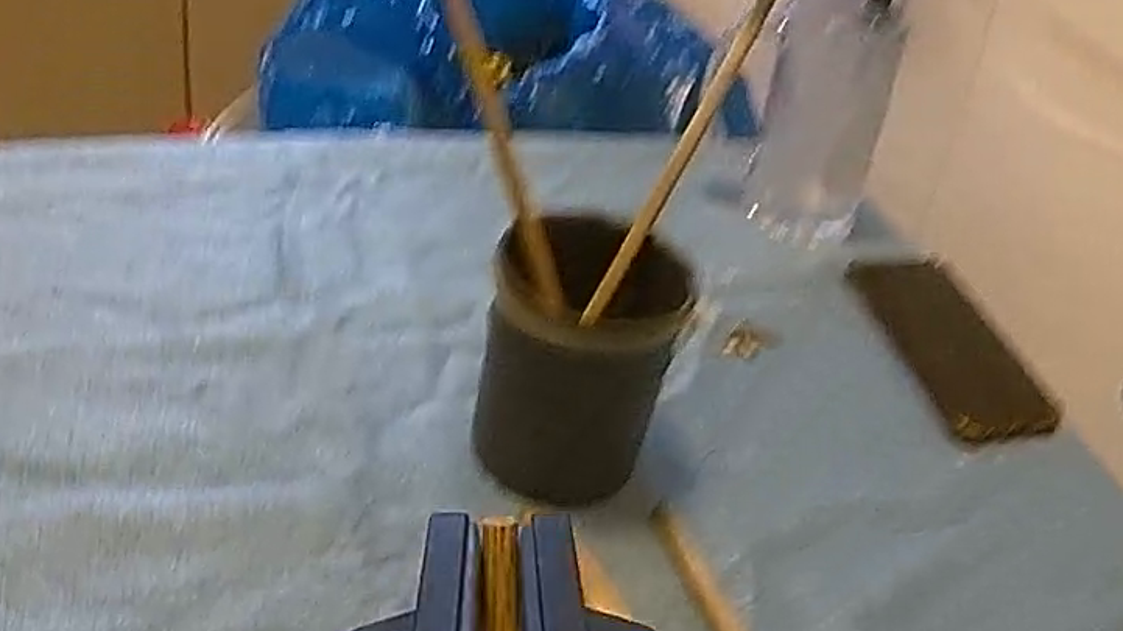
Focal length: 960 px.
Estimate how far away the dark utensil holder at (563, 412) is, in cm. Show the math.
Physical span ≈ 12.2 cm
Edges: (515, 491), (617, 220)
Span in pixels = sqrt((617 - 515)^2 + (491 - 220)^2) = 290 px
Depth = focal length * physical span / span in pixels = 960 * 12.2 / 290 = 40.4 cm
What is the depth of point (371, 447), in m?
0.416
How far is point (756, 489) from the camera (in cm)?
42.3
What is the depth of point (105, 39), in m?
1.471
